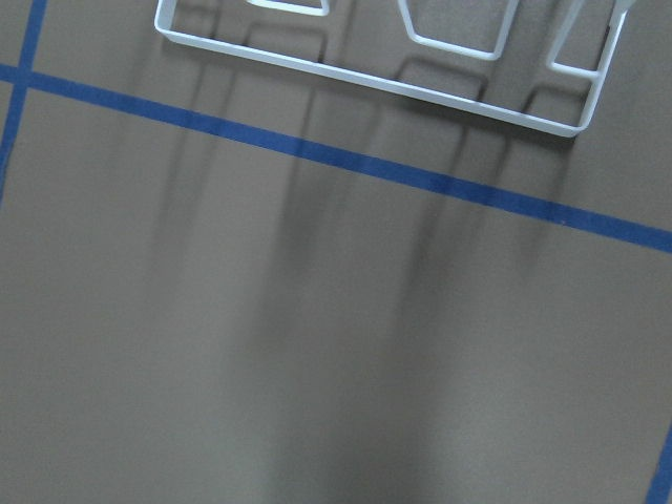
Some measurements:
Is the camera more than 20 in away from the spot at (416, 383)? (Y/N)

N

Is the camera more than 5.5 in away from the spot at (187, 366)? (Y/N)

Y

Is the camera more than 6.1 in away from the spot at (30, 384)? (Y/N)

Y

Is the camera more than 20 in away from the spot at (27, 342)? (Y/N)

N

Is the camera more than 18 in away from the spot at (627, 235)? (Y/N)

N

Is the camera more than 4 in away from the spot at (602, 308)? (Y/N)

Y

